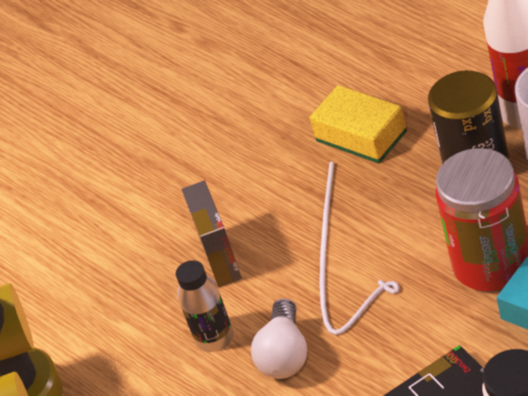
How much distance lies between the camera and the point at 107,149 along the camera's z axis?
2.26 metres

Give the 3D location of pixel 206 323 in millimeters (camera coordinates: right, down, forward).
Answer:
(-59, 130, 1974)

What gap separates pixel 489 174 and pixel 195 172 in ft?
1.39

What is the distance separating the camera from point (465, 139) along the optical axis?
203.4 cm

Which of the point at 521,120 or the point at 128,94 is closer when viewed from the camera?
the point at 521,120

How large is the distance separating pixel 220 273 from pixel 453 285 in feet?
0.82

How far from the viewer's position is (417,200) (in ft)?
6.87

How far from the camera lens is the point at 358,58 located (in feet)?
7.46

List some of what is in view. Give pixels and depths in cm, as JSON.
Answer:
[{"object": "can", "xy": [466, 114], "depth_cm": 201.1}, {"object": "sponge", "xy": [358, 124], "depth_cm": 213.7}]

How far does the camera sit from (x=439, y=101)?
203.1 centimetres

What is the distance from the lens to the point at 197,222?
6.639 ft

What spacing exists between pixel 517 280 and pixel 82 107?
64.4 cm

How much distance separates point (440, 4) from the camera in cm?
230.9

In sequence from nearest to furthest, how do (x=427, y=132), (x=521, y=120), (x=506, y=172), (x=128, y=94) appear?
(x=506, y=172), (x=521, y=120), (x=427, y=132), (x=128, y=94)

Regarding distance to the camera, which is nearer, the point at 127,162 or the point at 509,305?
the point at 509,305

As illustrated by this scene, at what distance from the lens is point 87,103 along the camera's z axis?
91.56 inches

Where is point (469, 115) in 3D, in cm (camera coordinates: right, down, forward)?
(21.7, -8.7, 201.1)

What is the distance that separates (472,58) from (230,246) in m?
0.40
